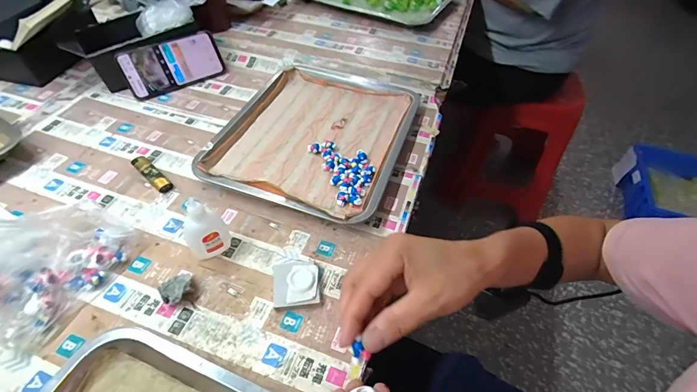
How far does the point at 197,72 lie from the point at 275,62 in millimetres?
141

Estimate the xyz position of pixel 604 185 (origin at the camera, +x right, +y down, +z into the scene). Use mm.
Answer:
(967, -40, 1348)

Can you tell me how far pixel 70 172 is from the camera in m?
0.491

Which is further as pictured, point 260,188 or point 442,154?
point 442,154

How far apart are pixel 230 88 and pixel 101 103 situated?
20.7 centimetres

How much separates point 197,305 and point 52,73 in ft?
1.724

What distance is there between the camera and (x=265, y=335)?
356 mm

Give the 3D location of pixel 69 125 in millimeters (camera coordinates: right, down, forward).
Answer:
(-432, -109, 551)

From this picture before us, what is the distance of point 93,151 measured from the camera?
52.1cm

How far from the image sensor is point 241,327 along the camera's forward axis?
1.185ft

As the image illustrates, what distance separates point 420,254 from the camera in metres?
0.271

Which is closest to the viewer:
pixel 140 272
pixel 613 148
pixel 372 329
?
pixel 372 329

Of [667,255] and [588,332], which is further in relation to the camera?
[588,332]

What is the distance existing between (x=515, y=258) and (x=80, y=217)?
43.9cm

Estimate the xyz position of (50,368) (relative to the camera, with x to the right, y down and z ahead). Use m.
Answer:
(-0.277, 0.161, 0.332)

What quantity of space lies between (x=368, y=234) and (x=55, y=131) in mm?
505

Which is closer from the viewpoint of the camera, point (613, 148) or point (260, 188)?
point (260, 188)

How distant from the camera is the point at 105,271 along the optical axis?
0.389 meters

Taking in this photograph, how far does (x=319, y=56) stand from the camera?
2.173ft

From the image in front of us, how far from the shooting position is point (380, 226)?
17.87 inches

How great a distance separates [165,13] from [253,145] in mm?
275

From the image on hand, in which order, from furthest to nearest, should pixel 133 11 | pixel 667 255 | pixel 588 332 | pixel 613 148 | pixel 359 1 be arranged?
pixel 613 148 → pixel 588 332 → pixel 359 1 → pixel 133 11 → pixel 667 255

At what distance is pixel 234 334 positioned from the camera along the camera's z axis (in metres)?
0.357
